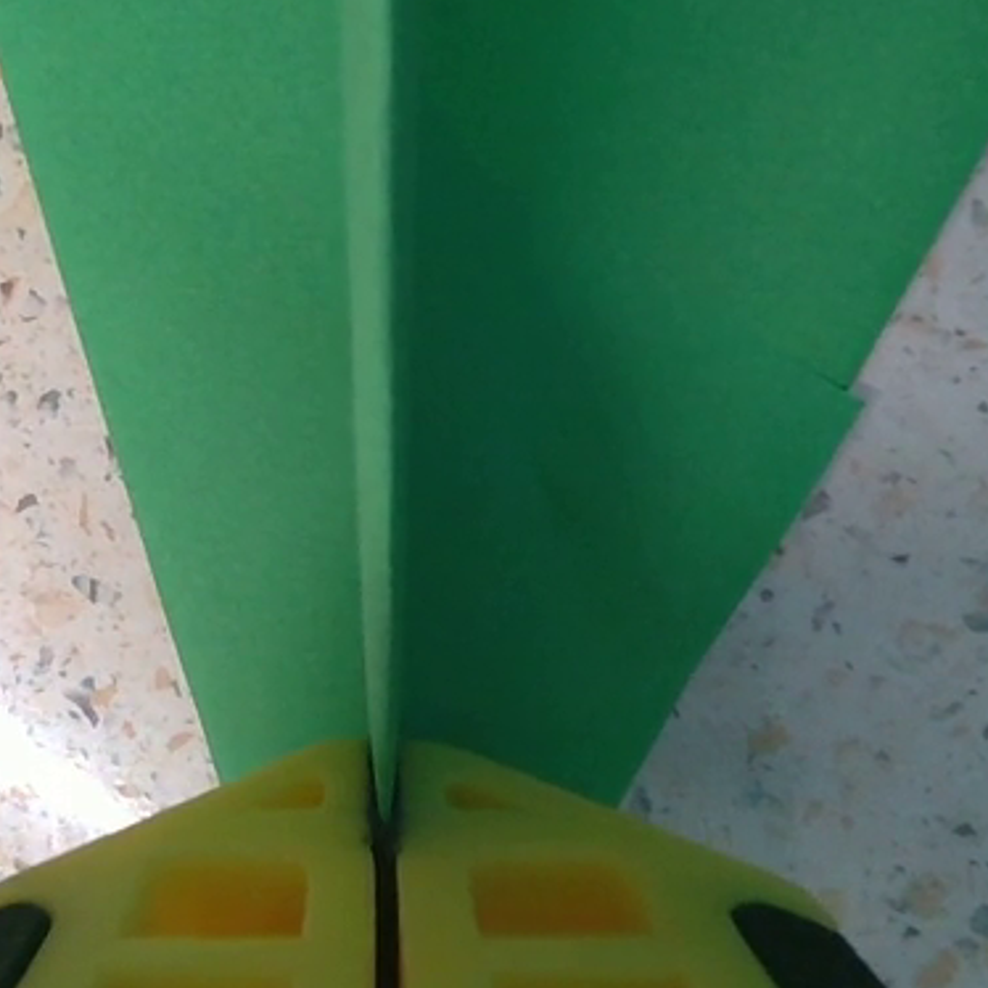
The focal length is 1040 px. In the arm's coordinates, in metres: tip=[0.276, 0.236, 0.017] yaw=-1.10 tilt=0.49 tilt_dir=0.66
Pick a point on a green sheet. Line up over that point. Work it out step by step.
Green sheet: at (505, 136)
Where the gripper would land: (394, 767)
Error right in the picture ≈ 0.012 m
Error up in the picture ≈ 0.061 m
Picture right, in the arm's axes = (cos(yaw), sin(yaw)) = (cos(-1.10), sin(-1.10)) = (0.454, -0.891)
Picture up, in the arm's axes = (-sin(yaw), cos(yaw)) = (0.891, 0.454)
Move = error right * picture right + error up * picture up = 0.012 * (0.454, -0.891) + 0.061 * (0.891, 0.454) = (0.060, 0.017) m
Target = tip + move = (0.276, 0.236) + (0.060, 0.017) = (0.336, 0.253) m
Length of the move = sqrt(0.060^2 + 0.017^2) = 0.062 m
Already lined up (within 0.02 m)? 0.062 >= 0.02, so no
